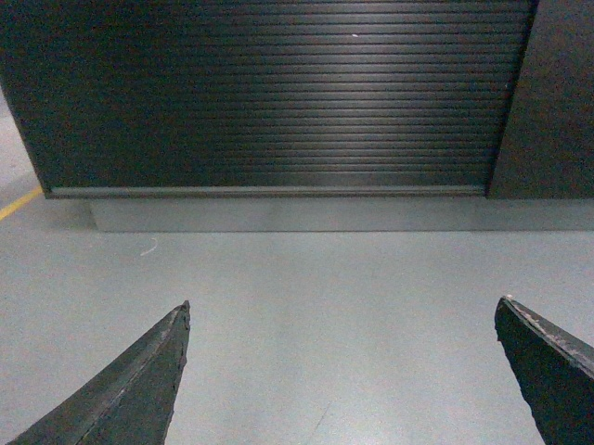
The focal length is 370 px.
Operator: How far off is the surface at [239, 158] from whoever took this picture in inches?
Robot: 40.1
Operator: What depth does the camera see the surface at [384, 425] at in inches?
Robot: 26.3
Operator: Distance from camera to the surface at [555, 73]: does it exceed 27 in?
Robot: Yes
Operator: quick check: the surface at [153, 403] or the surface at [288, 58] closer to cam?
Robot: surface at [153, 403]
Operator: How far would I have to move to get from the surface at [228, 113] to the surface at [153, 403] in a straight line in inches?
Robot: 37.5
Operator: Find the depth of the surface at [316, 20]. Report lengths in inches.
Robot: 33.6
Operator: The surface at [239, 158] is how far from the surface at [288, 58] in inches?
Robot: 11.2
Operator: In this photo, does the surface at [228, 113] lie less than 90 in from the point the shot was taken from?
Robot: Yes
